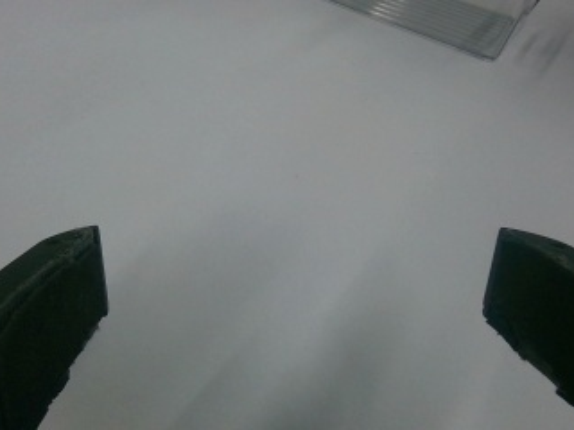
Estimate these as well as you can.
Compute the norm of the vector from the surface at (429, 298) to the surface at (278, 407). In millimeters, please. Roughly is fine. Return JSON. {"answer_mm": 80}
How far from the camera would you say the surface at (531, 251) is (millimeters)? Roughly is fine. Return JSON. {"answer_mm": 80}
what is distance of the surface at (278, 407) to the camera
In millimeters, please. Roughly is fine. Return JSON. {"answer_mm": 136}
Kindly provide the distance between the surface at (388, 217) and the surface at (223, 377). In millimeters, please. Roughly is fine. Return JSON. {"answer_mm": 110}
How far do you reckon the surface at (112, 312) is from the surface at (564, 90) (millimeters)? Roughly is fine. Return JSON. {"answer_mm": 333}
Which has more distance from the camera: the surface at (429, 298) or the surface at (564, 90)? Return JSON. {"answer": "surface at (564, 90)"}
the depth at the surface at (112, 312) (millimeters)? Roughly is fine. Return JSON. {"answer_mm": 149}
